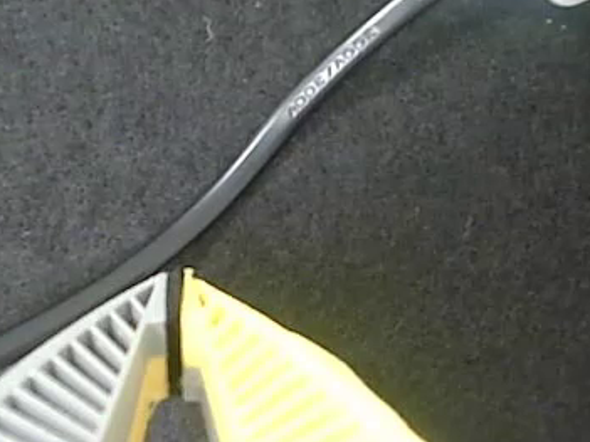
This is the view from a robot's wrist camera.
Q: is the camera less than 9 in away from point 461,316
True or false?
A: true
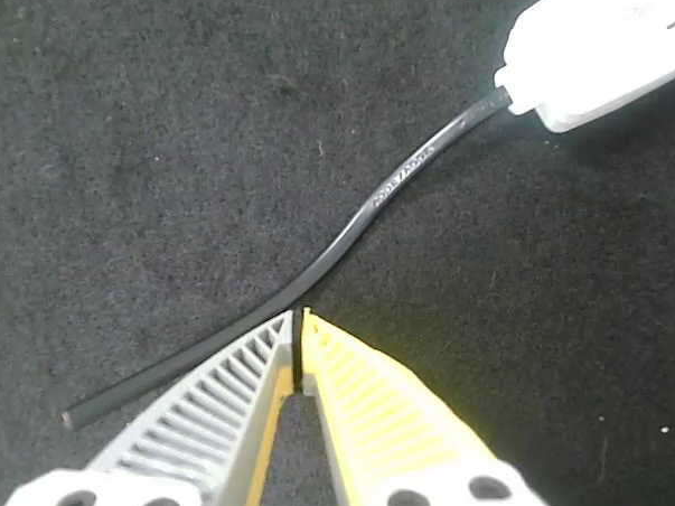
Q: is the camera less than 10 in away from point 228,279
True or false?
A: true
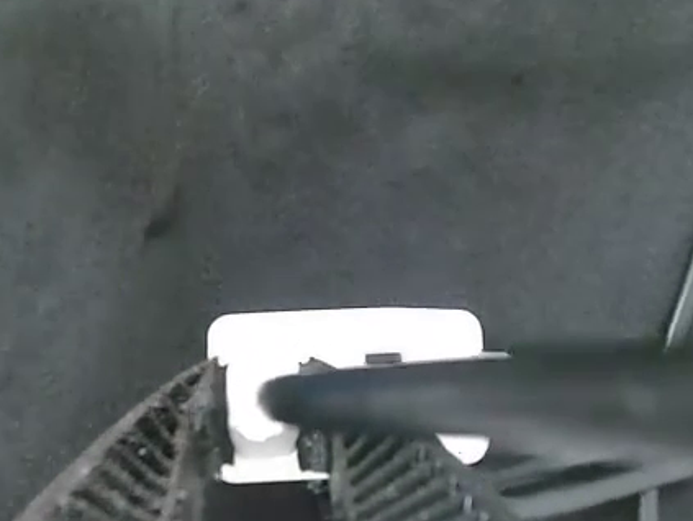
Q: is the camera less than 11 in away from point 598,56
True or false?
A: true
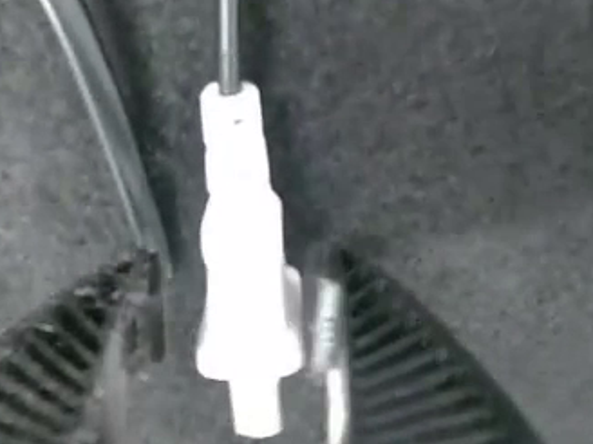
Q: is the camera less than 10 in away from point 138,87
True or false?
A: true
